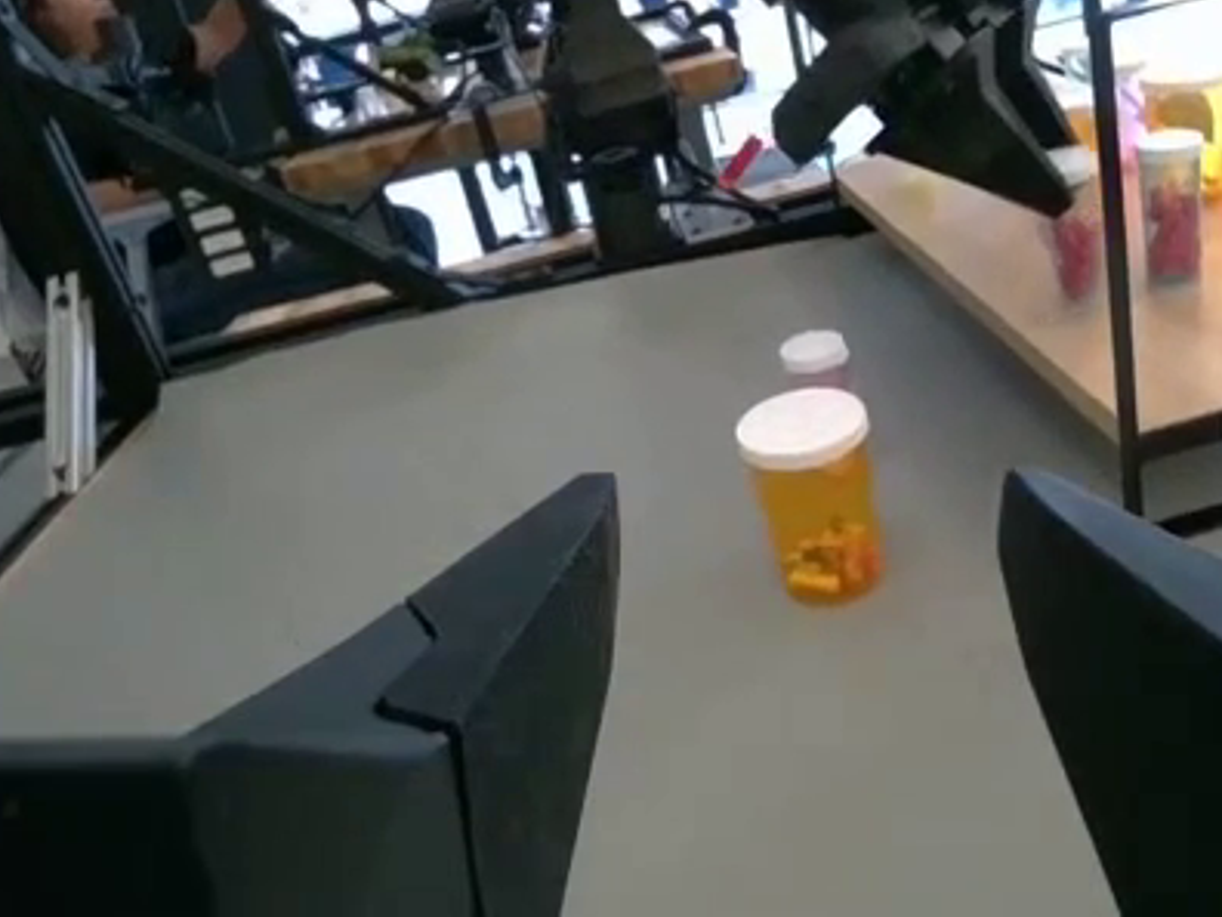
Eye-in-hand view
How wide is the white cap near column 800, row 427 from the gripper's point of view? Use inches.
Looks like 1.8 in.
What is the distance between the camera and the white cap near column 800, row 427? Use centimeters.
Around 34.2 cm.
